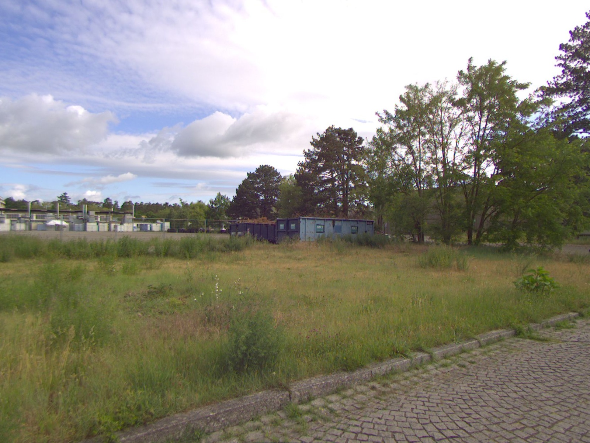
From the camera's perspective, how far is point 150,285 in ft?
26.3

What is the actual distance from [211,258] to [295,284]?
18.2 feet

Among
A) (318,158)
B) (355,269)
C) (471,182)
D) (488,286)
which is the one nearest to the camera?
(488,286)

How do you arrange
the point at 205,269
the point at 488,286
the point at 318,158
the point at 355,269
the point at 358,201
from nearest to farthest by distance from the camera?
the point at 488,286 → the point at 205,269 → the point at 355,269 → the point at 358,201 → the point at 318,158

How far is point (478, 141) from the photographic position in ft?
61.3

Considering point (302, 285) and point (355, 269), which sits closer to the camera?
point (302, 285)

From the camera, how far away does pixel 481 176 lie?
59.9 feet

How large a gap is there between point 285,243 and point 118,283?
1167 cm

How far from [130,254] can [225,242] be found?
5.61 meters

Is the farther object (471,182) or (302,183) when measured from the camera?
(302,183)

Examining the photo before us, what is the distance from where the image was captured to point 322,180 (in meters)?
61.2

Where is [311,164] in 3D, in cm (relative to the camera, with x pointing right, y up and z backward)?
(282, 937, -6188)

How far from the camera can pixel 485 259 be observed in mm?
14546

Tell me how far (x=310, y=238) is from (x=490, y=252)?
8.64 metres

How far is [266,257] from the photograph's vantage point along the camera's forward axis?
14882 mm

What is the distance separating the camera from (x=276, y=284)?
8.33 meters

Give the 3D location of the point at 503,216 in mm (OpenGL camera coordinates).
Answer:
(10760, 248, -19274)

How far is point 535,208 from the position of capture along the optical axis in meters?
16.7

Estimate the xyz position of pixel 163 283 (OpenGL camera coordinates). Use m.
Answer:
(-3.09, -1.40, -8.36)

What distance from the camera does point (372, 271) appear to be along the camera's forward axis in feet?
37.2

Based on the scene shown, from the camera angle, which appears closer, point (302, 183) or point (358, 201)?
point (358, 201)

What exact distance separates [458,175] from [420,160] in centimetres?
576

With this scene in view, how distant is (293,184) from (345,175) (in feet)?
51.0
